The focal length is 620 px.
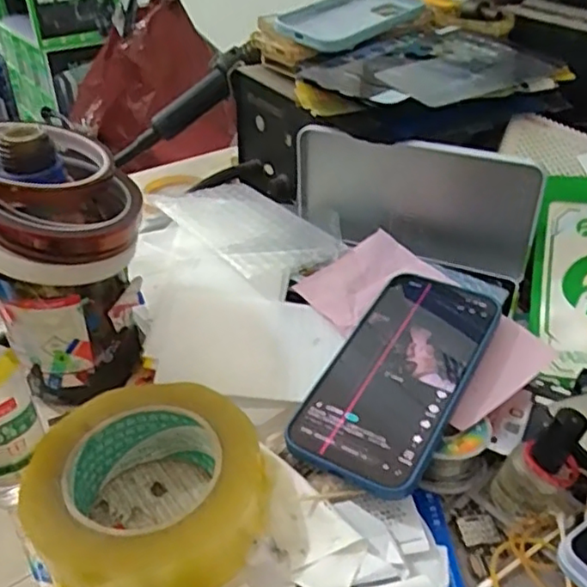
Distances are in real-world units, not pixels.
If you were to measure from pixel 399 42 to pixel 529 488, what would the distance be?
0.40 meters

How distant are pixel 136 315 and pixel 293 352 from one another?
11.4cm

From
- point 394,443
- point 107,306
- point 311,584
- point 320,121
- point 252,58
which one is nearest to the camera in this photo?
point 311,584

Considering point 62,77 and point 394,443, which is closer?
point 394,443

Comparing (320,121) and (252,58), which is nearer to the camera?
(320,121)

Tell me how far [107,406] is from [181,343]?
68 mm

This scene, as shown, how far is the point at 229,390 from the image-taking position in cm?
38.8

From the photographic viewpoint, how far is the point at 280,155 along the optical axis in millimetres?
606

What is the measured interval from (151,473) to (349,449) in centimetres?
12.6

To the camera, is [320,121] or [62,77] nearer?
[320,121]

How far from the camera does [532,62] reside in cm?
51.8

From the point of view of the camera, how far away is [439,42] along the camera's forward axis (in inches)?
21.89

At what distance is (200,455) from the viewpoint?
0.38m

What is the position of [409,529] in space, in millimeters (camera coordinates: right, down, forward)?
(63, 129, 337)

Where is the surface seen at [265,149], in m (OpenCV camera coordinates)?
(-0.028, -0.144, 0.616)

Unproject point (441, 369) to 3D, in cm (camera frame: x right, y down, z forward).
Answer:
(9.1, 4.7, 38.1)

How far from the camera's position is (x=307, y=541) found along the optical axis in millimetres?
330

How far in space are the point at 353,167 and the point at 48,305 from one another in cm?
25.3

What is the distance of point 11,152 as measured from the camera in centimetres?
33.9

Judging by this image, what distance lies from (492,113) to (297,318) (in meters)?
0.23

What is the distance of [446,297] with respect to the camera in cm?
42.4

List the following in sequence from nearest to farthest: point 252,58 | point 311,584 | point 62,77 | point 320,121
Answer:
1. point 311,584
2. point 320,121
3. point 252,58
4. point 62,77

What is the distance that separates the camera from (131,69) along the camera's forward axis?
2.791 ft
